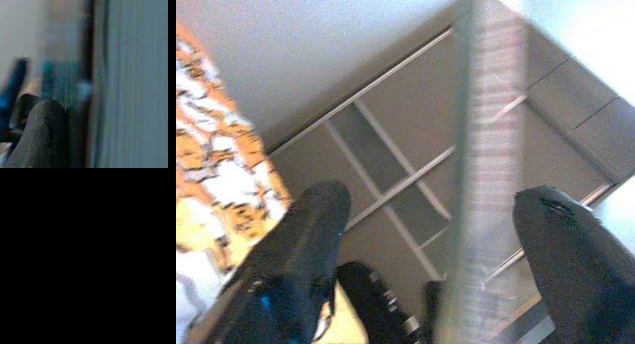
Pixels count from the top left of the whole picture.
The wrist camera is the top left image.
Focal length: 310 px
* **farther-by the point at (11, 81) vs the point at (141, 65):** 6.8 inches.
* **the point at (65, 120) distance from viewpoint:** 3.2 inches.
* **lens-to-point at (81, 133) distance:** 2.6 inches.
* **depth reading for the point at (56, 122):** 3.1 inches.
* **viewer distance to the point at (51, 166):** 2.6 inches.
